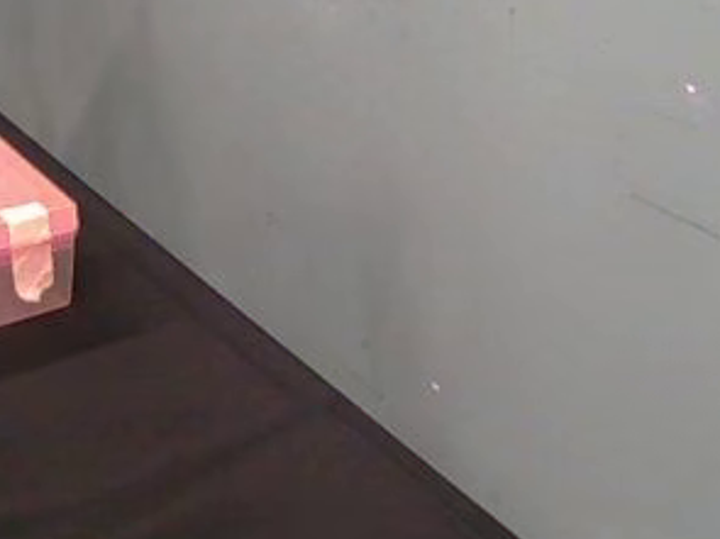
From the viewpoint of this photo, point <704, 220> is 66.1 centimeters away.
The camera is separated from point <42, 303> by 42.4 centimeters.
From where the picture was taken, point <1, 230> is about 39.2 centimeters away.
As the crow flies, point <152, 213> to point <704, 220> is 69.8 centimeters.
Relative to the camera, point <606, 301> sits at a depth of 73.2 centimeters.
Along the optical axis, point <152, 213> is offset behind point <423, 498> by 78.9 centimeters.
